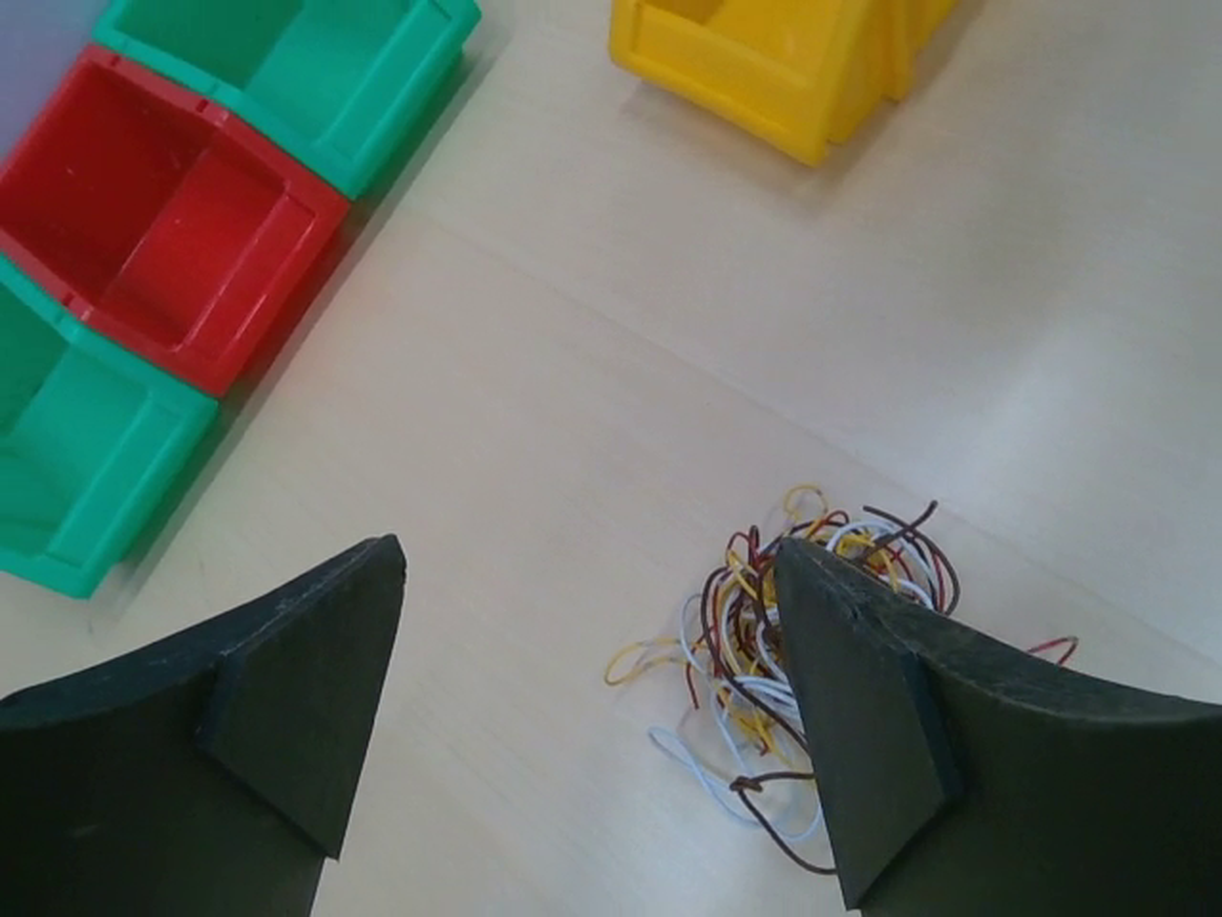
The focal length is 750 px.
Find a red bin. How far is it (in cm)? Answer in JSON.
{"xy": [176, 230], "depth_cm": 45.8}
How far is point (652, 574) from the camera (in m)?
0.303
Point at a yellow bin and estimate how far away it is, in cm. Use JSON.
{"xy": [795, 71], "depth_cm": 28.8}
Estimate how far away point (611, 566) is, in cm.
30.9
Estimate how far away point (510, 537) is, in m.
0.329
